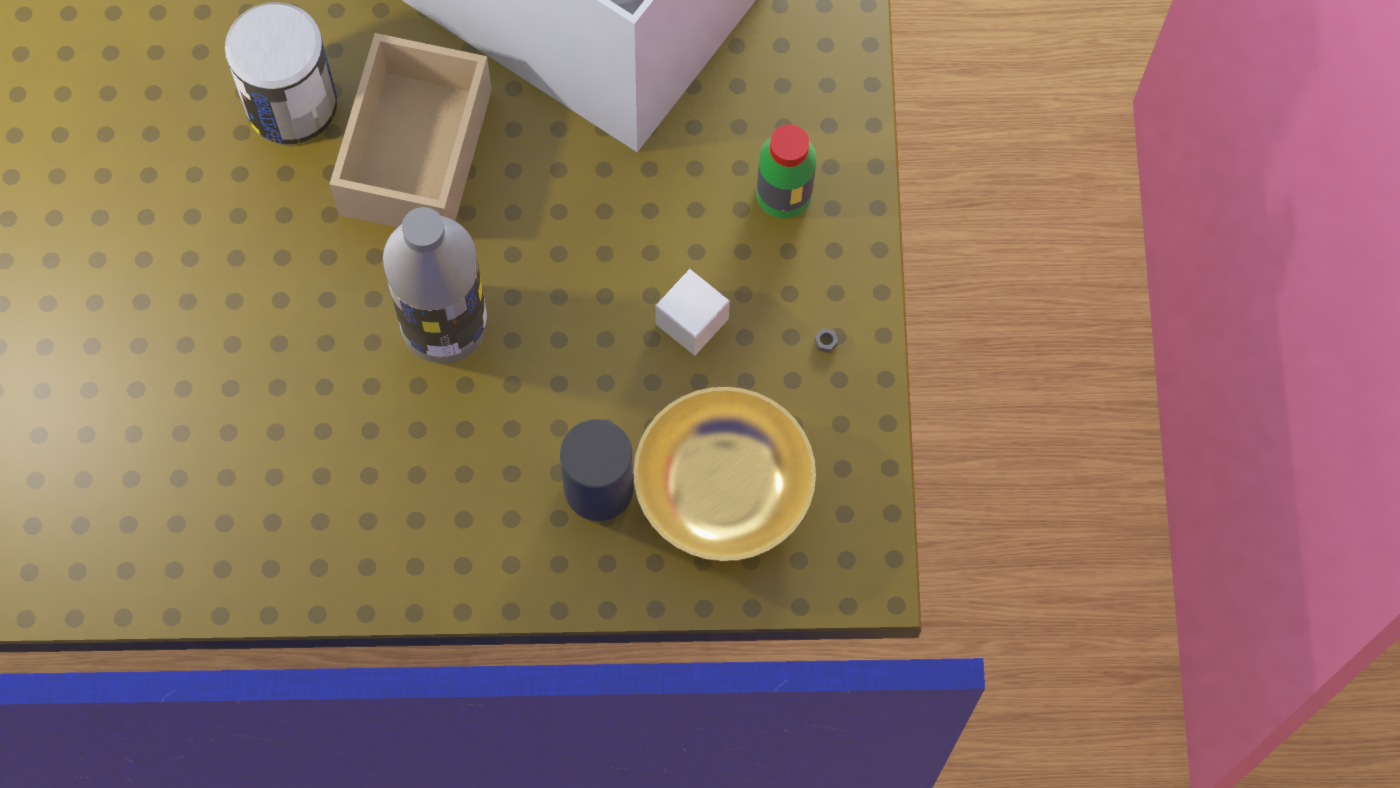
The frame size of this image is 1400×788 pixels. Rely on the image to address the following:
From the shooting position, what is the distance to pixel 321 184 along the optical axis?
2.04m

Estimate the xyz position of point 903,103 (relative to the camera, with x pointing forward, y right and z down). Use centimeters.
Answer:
(286.7, 22.8, -32.6)

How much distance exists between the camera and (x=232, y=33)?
196.5 cm

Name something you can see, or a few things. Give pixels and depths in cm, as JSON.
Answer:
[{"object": "cylinder", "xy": [597, 469], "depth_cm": 187.5}, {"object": "bottle", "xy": [786, 172], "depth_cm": 196.9}]

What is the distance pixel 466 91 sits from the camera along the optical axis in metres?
2.07

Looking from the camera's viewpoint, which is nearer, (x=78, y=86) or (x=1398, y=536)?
(x=1398, y=536)

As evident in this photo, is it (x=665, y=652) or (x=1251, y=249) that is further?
(x=665, y=652)

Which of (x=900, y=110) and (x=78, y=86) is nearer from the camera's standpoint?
(x=78, y=86)

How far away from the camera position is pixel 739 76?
2.08 m

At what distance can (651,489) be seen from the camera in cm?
194.0

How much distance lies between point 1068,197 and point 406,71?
100.5cm

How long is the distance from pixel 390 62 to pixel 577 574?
44.7cm

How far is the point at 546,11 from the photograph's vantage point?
1931mm

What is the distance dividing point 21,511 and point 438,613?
0.33 meters

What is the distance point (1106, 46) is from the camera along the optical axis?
2.89 metres

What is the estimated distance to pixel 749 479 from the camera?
1962 millimetres

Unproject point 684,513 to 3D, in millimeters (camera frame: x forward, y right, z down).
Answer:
(1951, -12, 91)

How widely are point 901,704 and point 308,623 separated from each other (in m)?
0.49
